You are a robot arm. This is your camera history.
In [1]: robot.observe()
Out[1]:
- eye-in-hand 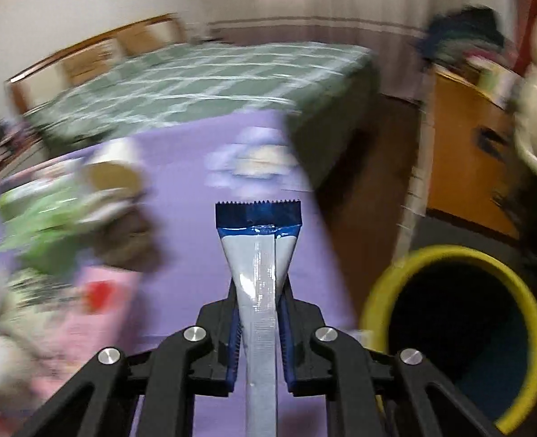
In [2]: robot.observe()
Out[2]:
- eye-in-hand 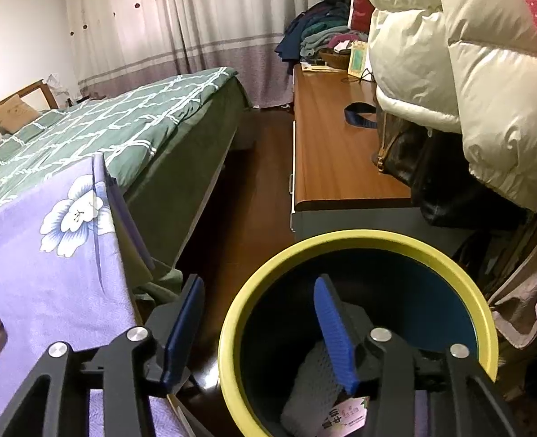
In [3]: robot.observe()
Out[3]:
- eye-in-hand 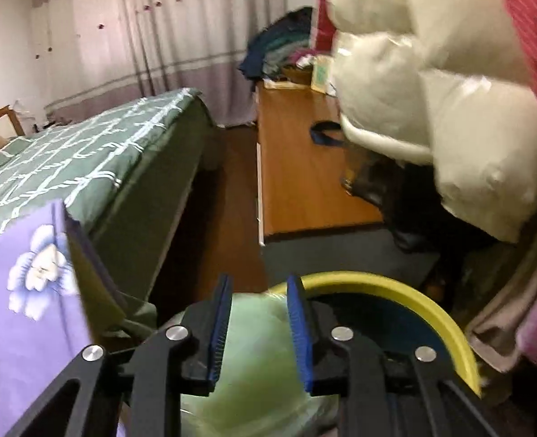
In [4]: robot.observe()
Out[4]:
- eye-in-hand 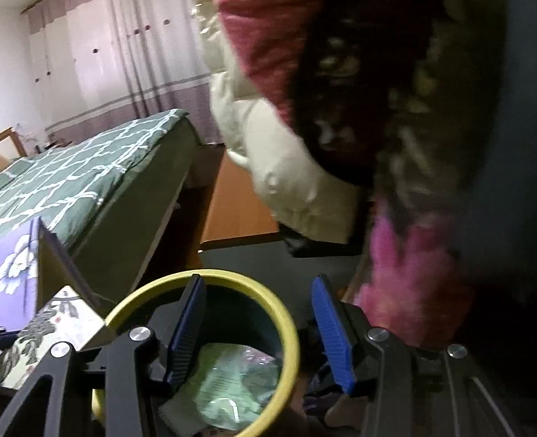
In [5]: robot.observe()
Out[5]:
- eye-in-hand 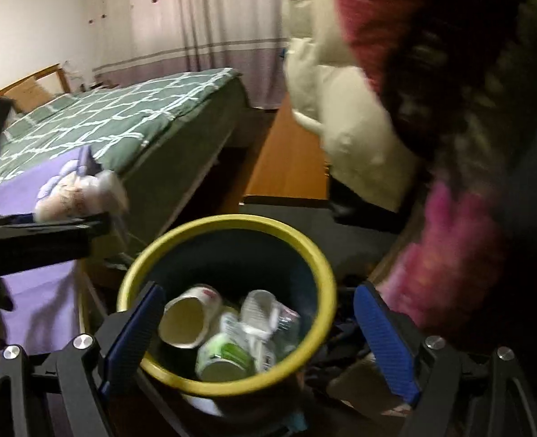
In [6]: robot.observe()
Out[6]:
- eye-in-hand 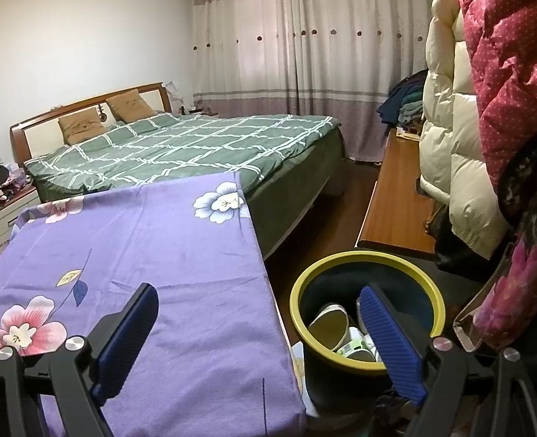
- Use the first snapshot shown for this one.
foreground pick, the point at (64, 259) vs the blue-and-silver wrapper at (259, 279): The blue-and-silver wrapper at (259, 279).
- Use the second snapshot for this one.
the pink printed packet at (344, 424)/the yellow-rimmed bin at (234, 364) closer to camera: The yellow-rimmed bin.
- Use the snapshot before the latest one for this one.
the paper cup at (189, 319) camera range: 32cm.
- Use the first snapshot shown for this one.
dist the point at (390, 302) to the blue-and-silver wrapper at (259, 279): 21cm.
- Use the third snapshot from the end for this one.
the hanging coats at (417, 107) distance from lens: 10cm.
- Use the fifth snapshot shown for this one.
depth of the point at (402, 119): 16cm.
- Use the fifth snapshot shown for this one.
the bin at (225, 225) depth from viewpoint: 37cm.
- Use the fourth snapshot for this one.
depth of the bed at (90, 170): 116cm.
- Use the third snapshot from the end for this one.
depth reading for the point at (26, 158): 193cm.
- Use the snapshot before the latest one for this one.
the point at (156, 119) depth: 113cm.
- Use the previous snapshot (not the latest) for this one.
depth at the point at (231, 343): 30cm.
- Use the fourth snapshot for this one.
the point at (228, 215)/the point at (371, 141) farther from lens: The point at (228, 215).
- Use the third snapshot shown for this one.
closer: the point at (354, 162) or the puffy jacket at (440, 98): The puffy jacket at (440, 98).
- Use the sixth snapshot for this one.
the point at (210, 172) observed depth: 121cm.
